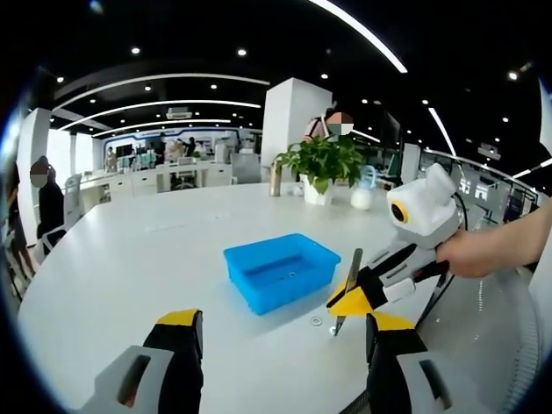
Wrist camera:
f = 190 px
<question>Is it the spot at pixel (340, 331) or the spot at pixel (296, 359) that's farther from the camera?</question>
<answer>the spot at pixel (340, 331)</answer>
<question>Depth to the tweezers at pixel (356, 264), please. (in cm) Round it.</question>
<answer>18 cm</answer>
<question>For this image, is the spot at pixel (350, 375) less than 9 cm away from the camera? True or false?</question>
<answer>false</answer>
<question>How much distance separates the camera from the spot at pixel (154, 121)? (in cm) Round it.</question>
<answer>413 cm</answer>
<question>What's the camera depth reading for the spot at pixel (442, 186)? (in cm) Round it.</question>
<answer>12 cm</answer>
